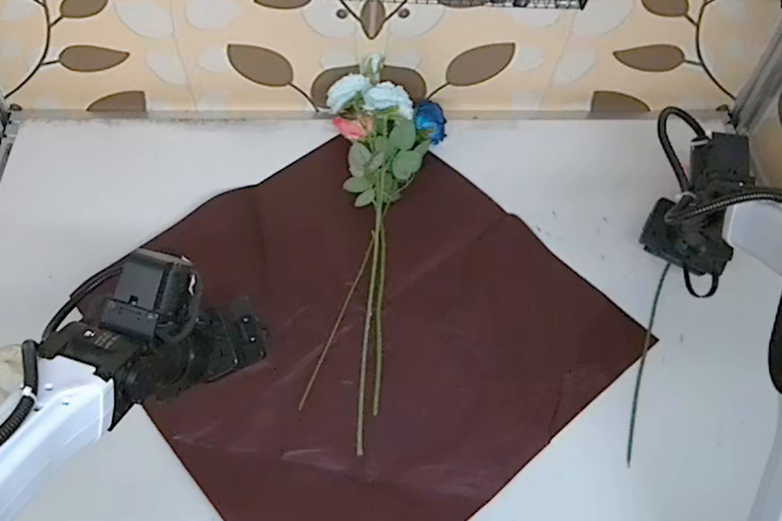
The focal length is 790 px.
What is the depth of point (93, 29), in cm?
114.5
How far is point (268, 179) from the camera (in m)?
1.157
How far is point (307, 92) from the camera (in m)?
1.235
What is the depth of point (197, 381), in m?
0.782
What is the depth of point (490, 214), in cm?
112.7
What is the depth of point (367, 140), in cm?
115.7
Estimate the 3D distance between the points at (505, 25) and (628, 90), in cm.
24.9
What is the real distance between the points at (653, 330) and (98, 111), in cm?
87.1
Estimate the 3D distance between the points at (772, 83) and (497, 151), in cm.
43.0
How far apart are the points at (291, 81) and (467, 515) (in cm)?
67.7
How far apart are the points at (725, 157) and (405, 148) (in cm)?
41.3
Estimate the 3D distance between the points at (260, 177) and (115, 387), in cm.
59.3
